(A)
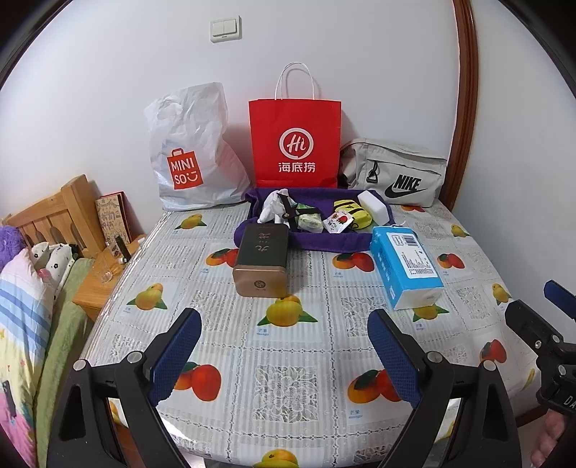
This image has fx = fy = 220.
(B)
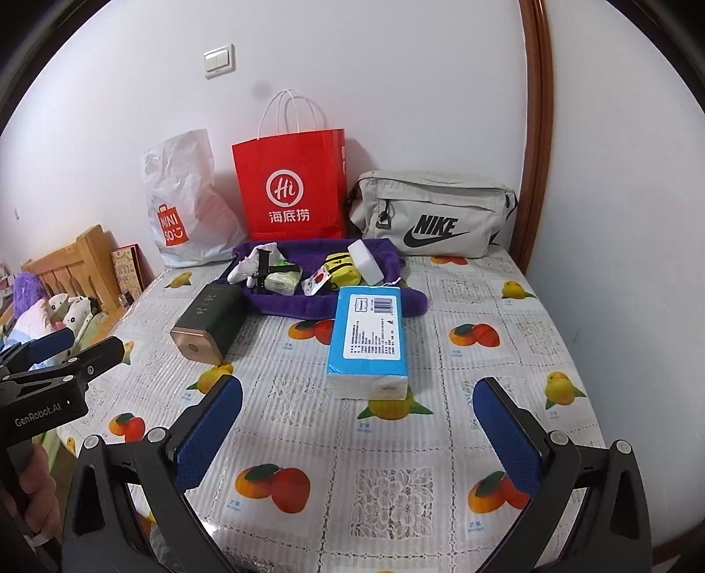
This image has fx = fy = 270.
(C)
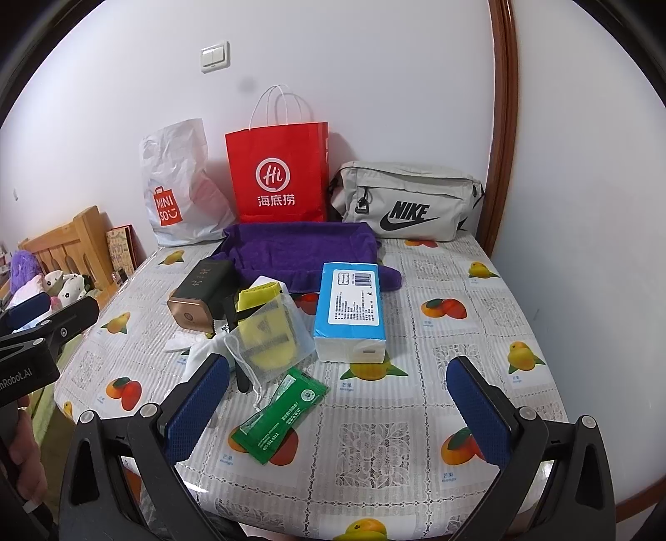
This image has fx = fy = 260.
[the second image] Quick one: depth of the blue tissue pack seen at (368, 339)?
Estimated at 31.9cm.
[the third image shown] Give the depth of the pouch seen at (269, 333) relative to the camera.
It's about 31.9cm away.
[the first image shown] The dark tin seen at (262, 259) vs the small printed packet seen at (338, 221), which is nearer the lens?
The dark tin is nearer.
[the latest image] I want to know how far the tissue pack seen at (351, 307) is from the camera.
34.0cm or so.
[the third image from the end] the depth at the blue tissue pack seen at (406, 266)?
About 31.9cm.
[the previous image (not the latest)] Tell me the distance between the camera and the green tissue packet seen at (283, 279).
It's roughly 47.2cm from the lens.
